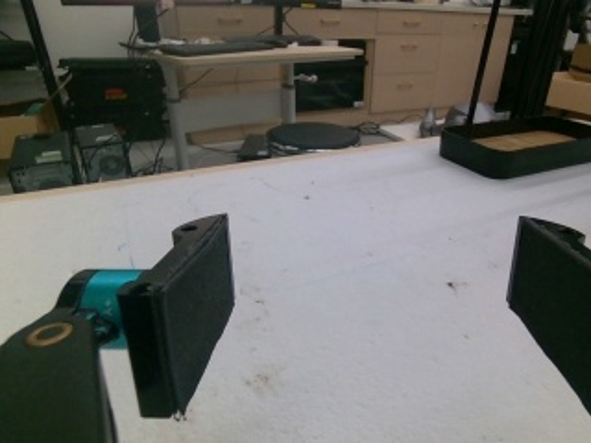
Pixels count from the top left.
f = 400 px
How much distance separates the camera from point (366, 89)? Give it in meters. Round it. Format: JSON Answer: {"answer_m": 2.7}
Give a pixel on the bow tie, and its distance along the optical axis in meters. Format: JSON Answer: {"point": null, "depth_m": null}
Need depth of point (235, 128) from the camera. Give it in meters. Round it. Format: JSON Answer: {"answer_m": 2.6}
